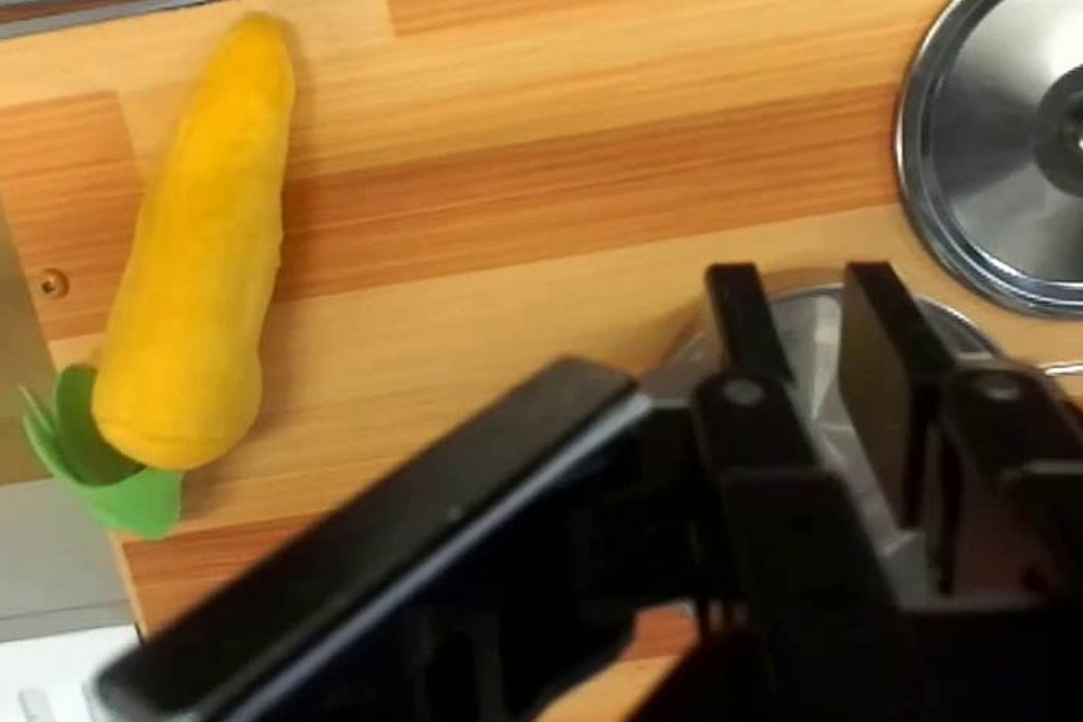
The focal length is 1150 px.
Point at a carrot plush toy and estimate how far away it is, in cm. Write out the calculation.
Position in the image: (200, 246)
Edge pixels: (92, 508), (289, 129)
Size in the image = sqrt((289 - 92)^2 + (508 - 129)^2) = 427 px
Real size: about 10.4 cm
Distance from the camera = focal length * real size / size in the image = 1150 * 10.4 / 427 = 28.0 cm
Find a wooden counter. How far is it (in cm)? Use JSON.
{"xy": [594, 184], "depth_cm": 28.9}
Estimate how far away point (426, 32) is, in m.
0.278
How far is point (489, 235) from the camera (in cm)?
29.2
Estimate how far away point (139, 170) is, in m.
0.287
